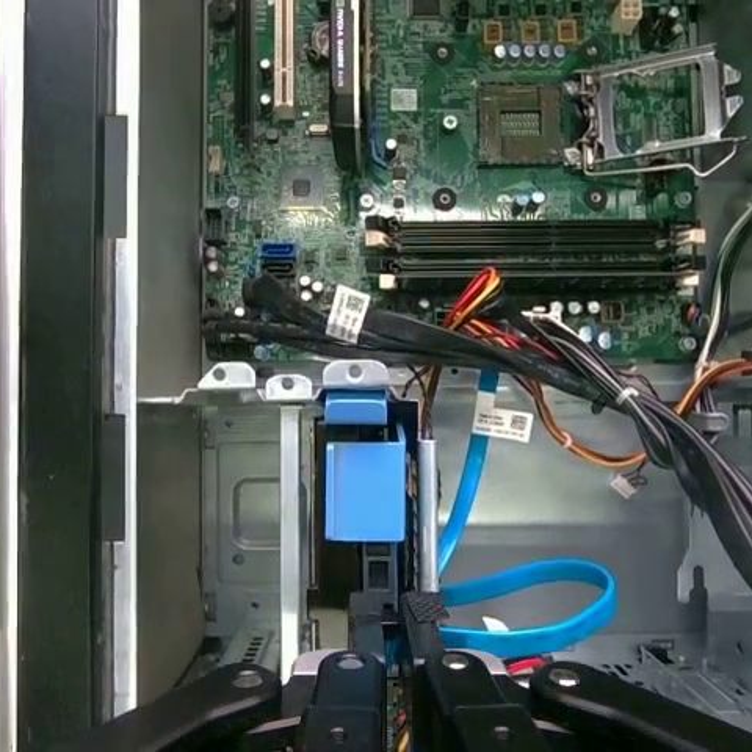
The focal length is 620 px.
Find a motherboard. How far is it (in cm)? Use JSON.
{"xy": [392, 152], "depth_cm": 30.4}
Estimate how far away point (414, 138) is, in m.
0.309
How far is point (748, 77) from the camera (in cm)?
27.4
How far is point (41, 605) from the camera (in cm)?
14.7
